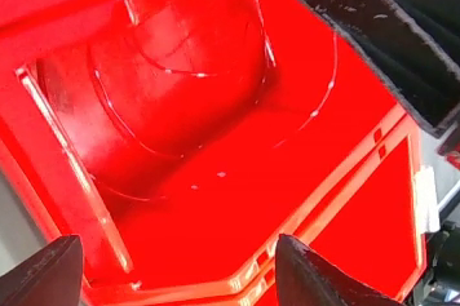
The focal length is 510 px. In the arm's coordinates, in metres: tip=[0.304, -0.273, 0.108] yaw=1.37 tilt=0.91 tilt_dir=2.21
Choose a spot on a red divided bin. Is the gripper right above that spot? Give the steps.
Red divided bin: pixel (169, 111)
Where the gripper would land: (93, 212)
Offset right in the picture: about 0.071 m
Offset up in the picture: about 0.029 m
Picture right, in the arm's axes = (cos(yaw), sin(yaw)) = (cos(1.37), sin(1.37)) = (0.199, 0.980)
Picture up, in the arm's axes = (-sin(yaw), cos(yaw)) = (-0.980, 0.199)
Move = offset right * picture right + offset up * picture up = 0.071 * (0.199, 0.980) + 0.029 * (-0.980, 0.199) = (-0.014, 0.075) m
Target = tip + move = (0.304, -0.273) + (-0.014, 0.075) = (0.290, -0.198) m
Distance to move = sqrt((-0.014)^2 + 0.075^2) = 0.076 m
Lined up (within 0.02 m)? 0.076 >= 0.02, so no
